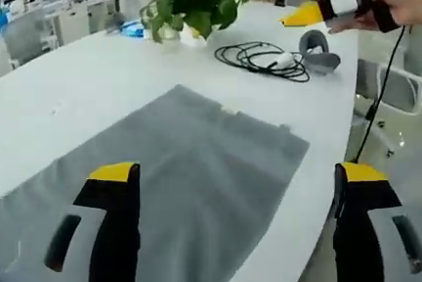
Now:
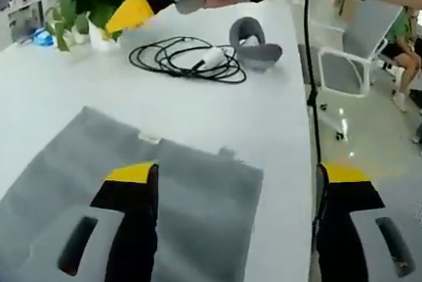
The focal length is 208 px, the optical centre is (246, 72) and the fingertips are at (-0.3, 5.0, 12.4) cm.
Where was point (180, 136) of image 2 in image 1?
[252, 112]
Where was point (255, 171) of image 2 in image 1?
[303, 142]
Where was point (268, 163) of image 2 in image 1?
[315, 138]
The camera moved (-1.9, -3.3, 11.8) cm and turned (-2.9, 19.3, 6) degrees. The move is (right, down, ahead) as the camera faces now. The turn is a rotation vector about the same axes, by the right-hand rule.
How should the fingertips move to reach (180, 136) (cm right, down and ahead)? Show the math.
Same point in image 1: (252, 112)
Lens distortion: too large to triangulate
Depth by eye ≈ 30.6 cm
Right of the camera ≈ -10.4 cm
Down from the camera ≈ 10.1 cm
Offset = (right, down, depth) − fingertips = (-10.4, 10.1, 30.6) − (-0.3, 5.0, 12.4) = (-10.1, 5.1, 18.2) cm
Between the fingers? no
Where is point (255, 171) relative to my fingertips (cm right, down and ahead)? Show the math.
Same point in image 1: (303, 142)
Lens distortion: too large to triangulate
Depth by eye ≈ 26.9 cm
Right of the camera ≈ 1.3 cm
Down from the camera ≈ 14.0 cm
Offset = (right, down, depth) − fingertips = (1.3, 14.0, 26.9) − (-0.3, 5.0, 12.4) = (1.6, 9.0, 14.5) cm
Between the fingers? no
